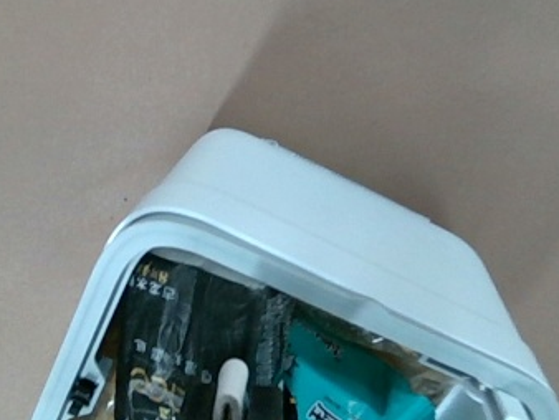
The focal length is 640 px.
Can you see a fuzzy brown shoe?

No

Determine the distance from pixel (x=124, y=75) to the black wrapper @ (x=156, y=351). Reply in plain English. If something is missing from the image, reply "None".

distance from pixel (x=124, y=75) to the black wrapper @ (x=156, y=351) is roughly 13 cm

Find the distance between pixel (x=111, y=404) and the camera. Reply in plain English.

Looking through the camera, pixel (x=111, y=404) is about 22 cm away.

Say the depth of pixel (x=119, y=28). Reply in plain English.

From the lens, pixel (x=119, y=28) is about 27 cm away.

